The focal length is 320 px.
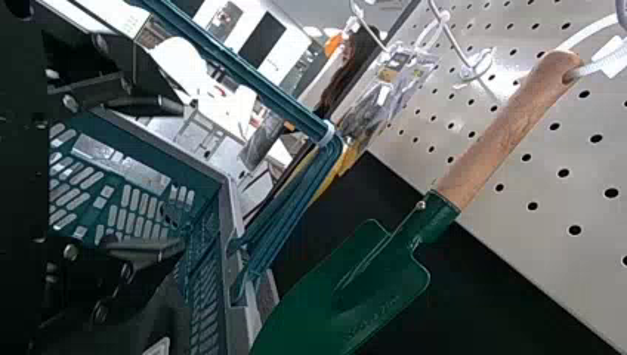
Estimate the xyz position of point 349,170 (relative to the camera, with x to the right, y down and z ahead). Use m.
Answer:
(0.048, -0.008, 0.498)

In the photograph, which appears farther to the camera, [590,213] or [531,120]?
[590,213]

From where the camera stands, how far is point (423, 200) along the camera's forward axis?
0.522ft

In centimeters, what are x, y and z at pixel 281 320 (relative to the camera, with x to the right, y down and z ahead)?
(-1.9, 7.6, 16.8)

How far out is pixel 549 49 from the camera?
271 mm

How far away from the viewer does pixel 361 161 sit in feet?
1.589

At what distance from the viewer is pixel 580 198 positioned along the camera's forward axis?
0.199 meters

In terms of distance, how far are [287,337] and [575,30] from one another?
31.9cm

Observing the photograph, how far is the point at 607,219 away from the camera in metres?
0.184

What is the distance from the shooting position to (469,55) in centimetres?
34.6

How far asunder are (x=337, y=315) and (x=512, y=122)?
0.123m

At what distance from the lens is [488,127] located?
153 mm

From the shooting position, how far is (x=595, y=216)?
0.188 m

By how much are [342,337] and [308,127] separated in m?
0.115

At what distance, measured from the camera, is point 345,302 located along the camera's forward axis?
0.522ft

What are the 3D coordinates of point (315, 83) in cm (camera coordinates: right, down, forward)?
(-0.4, -13.5, 47.0)

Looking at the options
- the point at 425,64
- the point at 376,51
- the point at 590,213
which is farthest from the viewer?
the point at 376,51

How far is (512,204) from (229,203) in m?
0.234

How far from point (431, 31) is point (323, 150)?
31.5cm

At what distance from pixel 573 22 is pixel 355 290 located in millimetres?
290

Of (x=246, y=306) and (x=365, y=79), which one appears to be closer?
(x=246, y=306)

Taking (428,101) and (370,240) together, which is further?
(428,101)

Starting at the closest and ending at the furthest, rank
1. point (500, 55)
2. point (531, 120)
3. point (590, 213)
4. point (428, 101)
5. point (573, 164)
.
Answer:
point (531, 120) < point (590, 213) < point (573, 164) < point (500, 55) < point (428, 101)
